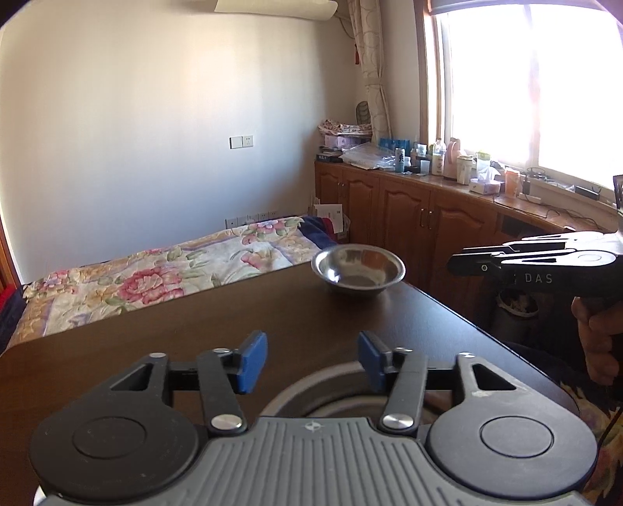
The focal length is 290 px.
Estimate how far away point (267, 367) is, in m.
0.284
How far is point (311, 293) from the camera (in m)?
0.407
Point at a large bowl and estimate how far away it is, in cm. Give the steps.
Location: (355, 269)
Endpoints: (312, 268), (405, 271)
Span in pixels = sqrt((405 - 312)**2 + (271 - 268)**2) = 93 px
True span ~ 12.9 cm
Distance from the camera = focal length * true span / span in pixels = 290 * 12.9 / 93 = 40.2 cm
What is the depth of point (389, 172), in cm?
157.9
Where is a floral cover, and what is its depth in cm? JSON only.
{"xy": [74, 297], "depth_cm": 82.3}
